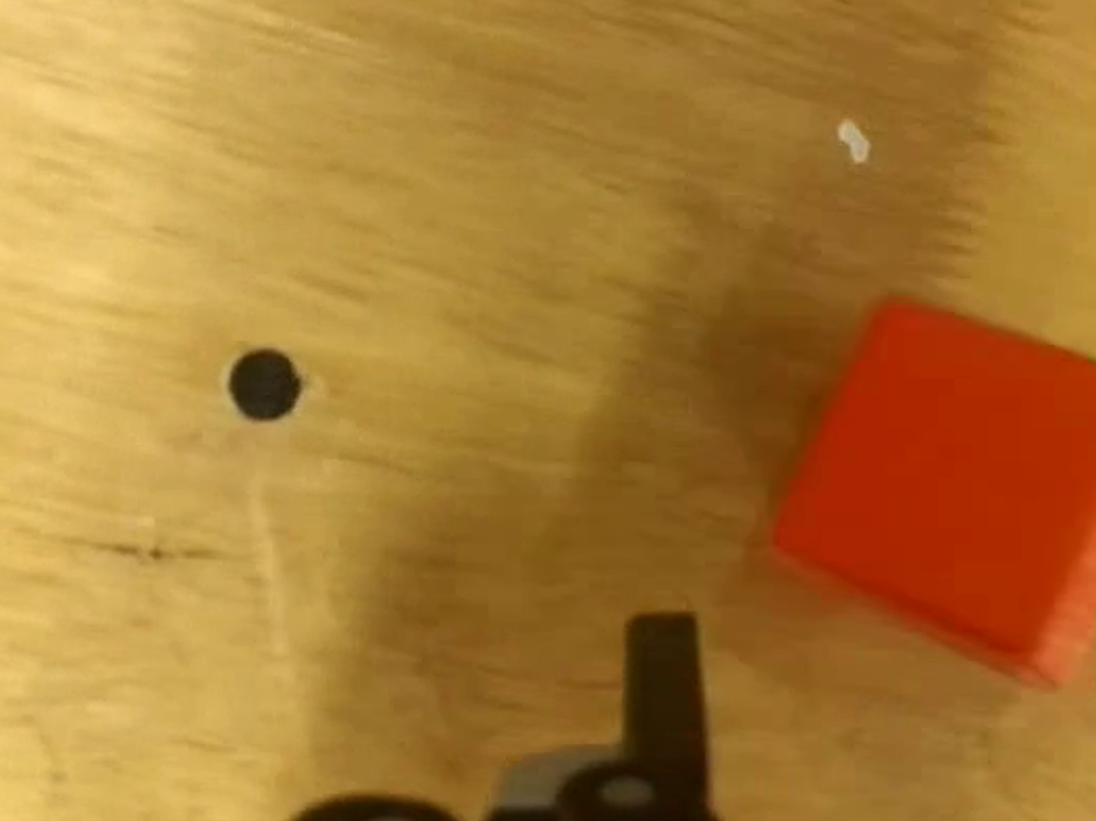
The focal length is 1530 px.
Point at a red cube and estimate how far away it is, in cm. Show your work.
Location: (978, 485)
Edges: (913, 619), (1041, 344)
Span in the image = √((1041 − 913)² + (619 − 344)²) = 303 px
Real span ≈ 3.7 cm
Distance from the camera = focal length × real span / span in the image = 1530 × 3.7 / 303 = 18.7 cm
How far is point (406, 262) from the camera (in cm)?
20.2
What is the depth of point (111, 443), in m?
0.198
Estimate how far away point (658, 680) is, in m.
0.146
